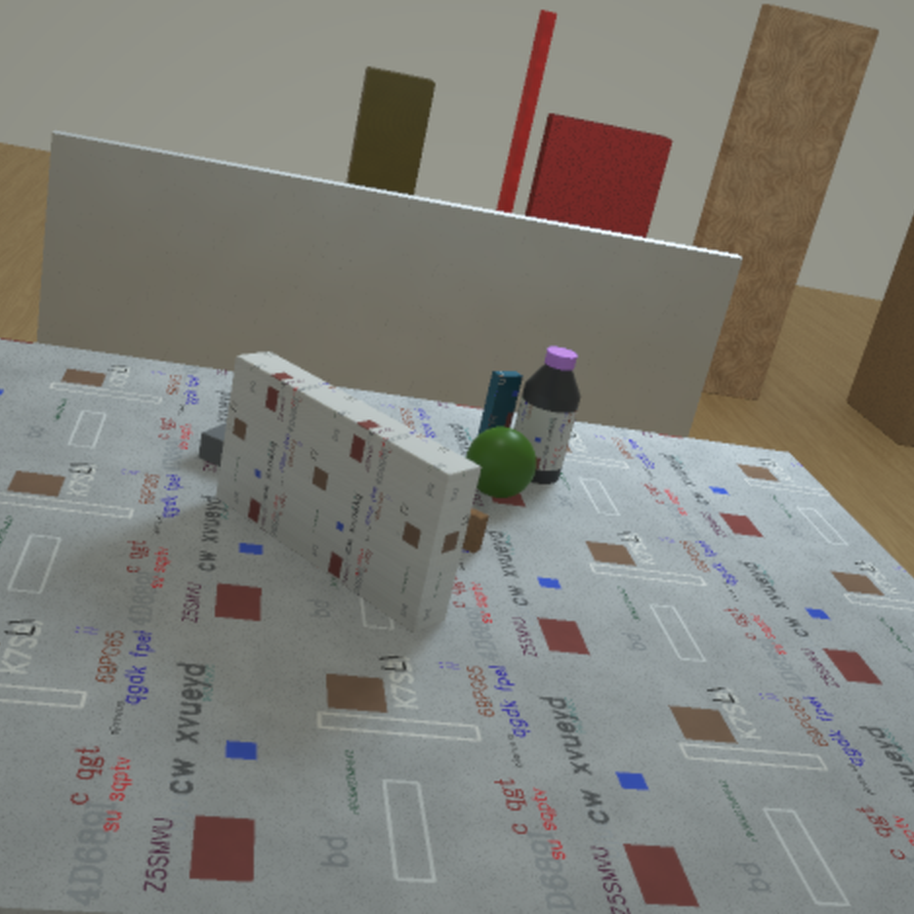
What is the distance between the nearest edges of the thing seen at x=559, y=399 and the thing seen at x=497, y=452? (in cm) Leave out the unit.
2.3
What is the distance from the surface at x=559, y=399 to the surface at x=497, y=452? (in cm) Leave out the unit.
9.8
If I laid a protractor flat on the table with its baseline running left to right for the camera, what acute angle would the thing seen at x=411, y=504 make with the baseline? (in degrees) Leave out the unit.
42
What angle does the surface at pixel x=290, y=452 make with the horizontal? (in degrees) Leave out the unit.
90
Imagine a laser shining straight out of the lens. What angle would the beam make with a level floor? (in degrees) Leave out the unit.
22
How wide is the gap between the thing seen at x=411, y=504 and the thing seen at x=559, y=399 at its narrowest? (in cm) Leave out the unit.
26.8
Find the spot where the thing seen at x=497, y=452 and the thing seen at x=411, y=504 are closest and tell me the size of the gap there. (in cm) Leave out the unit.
18.0
